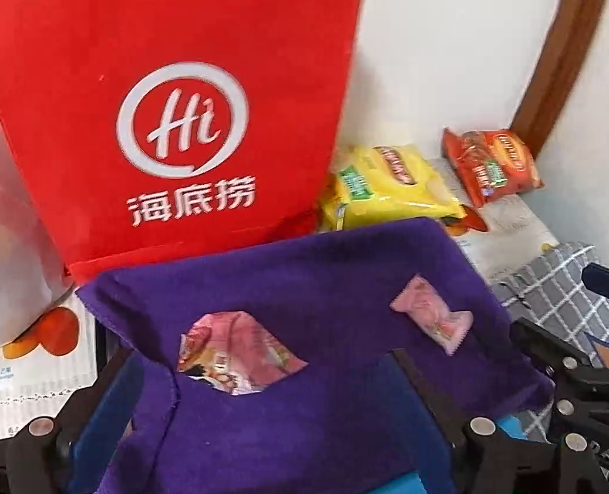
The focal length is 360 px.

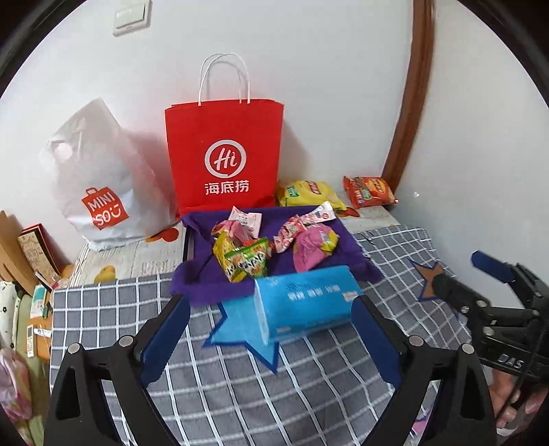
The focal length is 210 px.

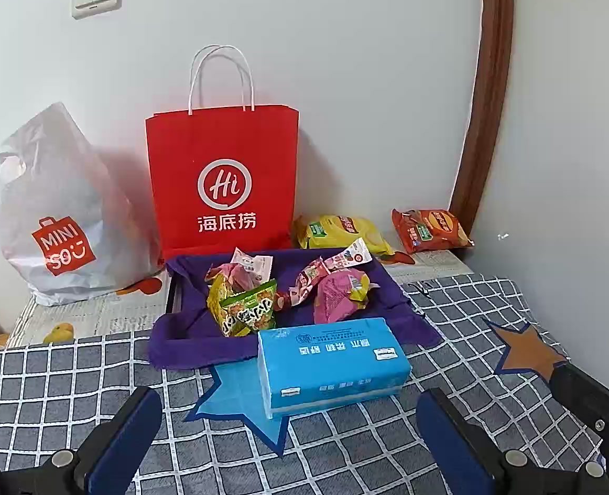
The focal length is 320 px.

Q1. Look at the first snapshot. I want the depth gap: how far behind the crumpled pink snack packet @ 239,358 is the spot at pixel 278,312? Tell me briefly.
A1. 82 millimeters more distance.

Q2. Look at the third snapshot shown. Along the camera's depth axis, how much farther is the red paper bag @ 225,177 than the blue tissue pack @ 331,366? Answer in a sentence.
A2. My estimate is 176 millimeters.

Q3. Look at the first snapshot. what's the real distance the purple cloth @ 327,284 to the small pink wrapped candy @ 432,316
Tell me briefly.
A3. Approximately 100 millimeters.

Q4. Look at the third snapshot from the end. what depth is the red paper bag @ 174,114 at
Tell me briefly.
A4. About 203 millimeters.

